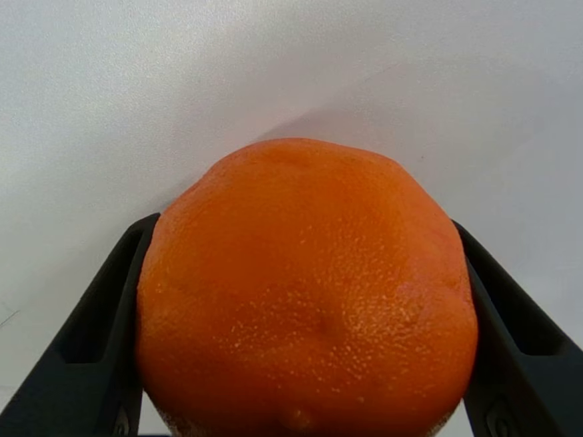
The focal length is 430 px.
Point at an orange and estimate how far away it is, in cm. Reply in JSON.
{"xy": [307, 334], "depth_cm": 6.7}
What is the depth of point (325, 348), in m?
0.067
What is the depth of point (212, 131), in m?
0.126
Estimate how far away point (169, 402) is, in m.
0.076
